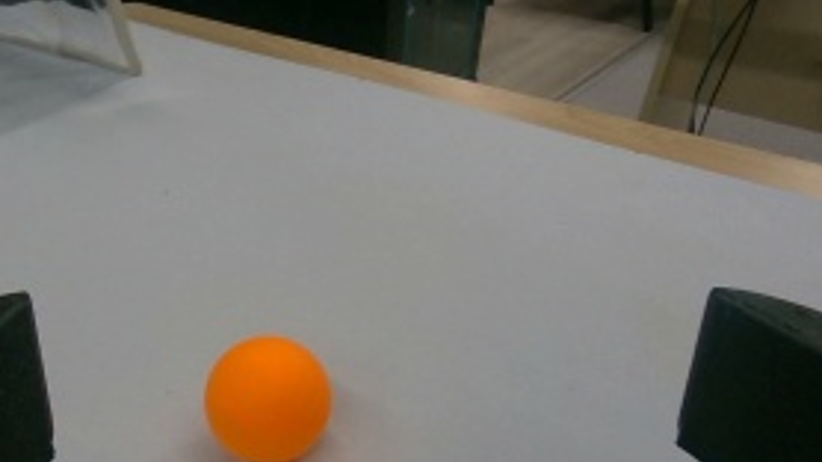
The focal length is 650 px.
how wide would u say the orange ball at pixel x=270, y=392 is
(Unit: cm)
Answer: approx. 4 centimeters
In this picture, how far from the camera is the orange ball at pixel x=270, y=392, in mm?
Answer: approx. 191 millimeters
